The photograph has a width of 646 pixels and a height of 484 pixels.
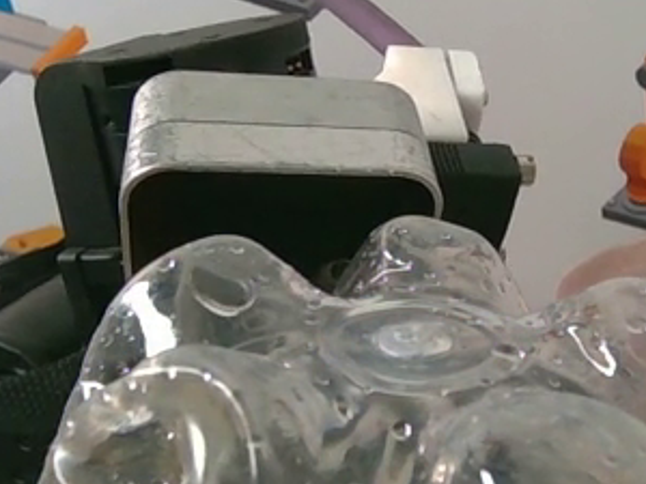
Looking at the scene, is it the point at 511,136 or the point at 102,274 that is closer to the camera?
the point at 102,274

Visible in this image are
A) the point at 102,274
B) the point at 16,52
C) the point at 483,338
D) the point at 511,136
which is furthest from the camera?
the point at 511,136

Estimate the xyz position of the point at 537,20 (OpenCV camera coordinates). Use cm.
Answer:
(19.4, -20.1, 75.1)

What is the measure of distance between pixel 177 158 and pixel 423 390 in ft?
0.196

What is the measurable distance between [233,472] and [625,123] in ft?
2.646

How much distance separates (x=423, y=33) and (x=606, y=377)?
693 millimetres

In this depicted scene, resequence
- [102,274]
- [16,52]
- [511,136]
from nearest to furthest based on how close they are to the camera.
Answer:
1. [102,274]
2. [16,52]
3. [511,136]

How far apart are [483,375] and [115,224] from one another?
0.555 ft

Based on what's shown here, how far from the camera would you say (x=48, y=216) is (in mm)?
714

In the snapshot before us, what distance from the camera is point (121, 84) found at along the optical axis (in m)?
0.204

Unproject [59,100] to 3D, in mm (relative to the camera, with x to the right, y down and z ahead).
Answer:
(-66, -36, 218)

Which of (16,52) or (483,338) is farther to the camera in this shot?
(16,52)

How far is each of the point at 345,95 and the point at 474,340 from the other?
0.208 ft

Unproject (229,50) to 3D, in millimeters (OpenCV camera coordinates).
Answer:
(-21, -44, 195)

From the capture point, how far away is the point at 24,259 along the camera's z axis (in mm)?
289

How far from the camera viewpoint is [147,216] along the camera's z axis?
4.77 inches

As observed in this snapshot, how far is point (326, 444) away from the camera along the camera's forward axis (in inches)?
2.51

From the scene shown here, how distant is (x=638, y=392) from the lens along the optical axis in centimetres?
7.0

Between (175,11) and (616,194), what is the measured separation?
0.452 m

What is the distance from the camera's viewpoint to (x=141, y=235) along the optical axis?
124mm

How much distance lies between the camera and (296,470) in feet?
0.204

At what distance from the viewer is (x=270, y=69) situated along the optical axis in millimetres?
199
